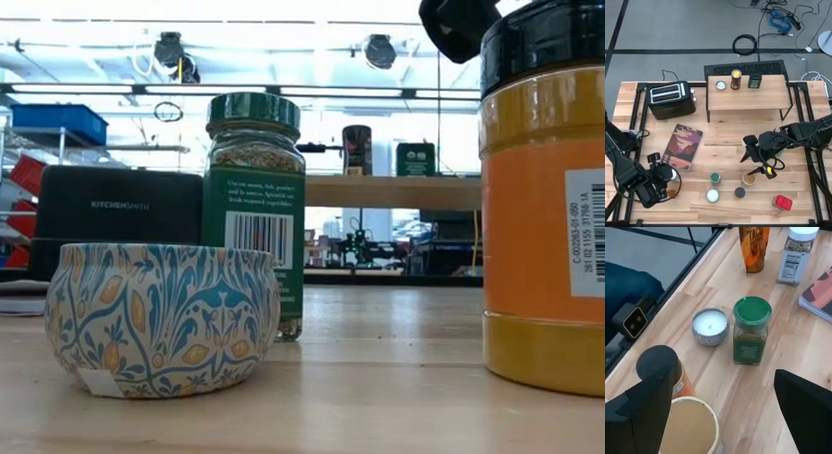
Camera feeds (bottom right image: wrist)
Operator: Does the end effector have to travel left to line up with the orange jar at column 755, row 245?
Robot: no
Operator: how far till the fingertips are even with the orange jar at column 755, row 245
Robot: 33.5 cm
